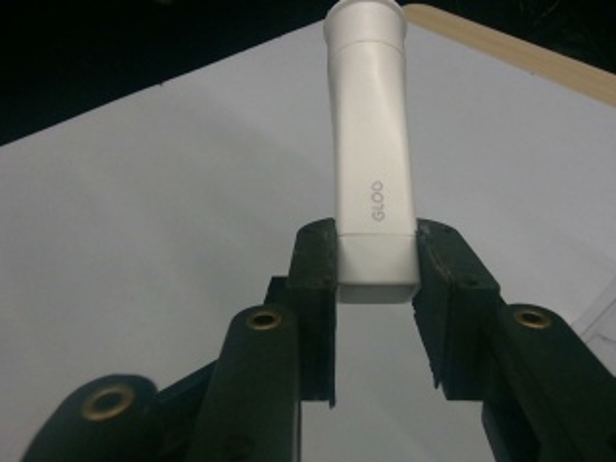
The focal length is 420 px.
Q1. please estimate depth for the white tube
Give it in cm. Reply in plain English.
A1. Looking through the camera, the white tube is about 9 cm away.

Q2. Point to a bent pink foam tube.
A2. This image doesn't seem to have a bent pink foam tube in it.

